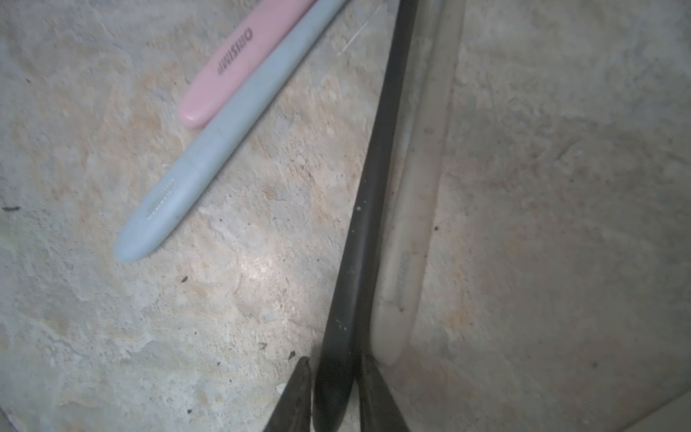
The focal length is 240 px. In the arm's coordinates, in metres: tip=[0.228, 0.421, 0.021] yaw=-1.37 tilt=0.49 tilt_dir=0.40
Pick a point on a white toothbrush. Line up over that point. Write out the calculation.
White toothbrush: pixel (406, 246)
Going straight down, the gripper lands at: (336, 367)
Gap right in the image ≈ 0.027 m
Gap up in the image ≈ 0.044 m
Image right, in the arm's axes = (cos(yaw), sin(yaw)) = (cos(-1.37), sin(-1.37)) = (0.199, -0.980)
Image up, in the arm's axes = (-sin(yaw), cos(yaw)) = (0.980, 0.199)
Move = gap right × image right + gap up × image up = 0.027 × (0.199, -0.980) + 0.044 × (0.980, 0.199) = (0.048, -0.018) m
Goal = tip + move = (0.228, 0.421) + (0.048, -0.018) = (0.276, 0.403) m
Length of the move = √(0.048² + (-0.018)²) = 0.051 m
Lined up before the move (within 0.02 m)? 0.051 ≥ 0.02, so no
